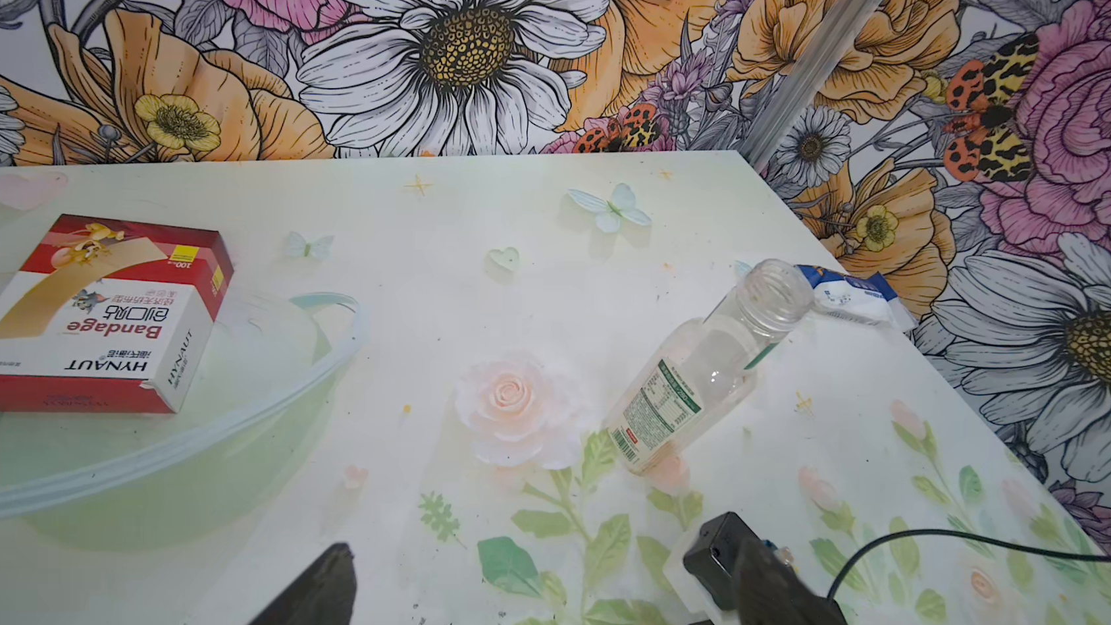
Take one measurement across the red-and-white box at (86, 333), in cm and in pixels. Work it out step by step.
Real span ≈ 13.8 cm
Edge pixels: (78, 411), (100, 218)
Span in the image = sqrt((100 - 78)^2 + (411 - 218)^2) = 194 px
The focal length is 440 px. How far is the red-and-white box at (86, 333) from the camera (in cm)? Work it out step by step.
Distance from the camera = focal length * real span / span in the image = 440 * 13.8 / 194 = 31.3 cm
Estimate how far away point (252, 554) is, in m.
0.281
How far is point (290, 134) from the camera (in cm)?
47.6
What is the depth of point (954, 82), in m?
0.581
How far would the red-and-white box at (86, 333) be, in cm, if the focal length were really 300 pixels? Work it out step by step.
Distance from the camera = focal length * real span / span in the image = 300 * 13.8 / 194 = 21.3 cm
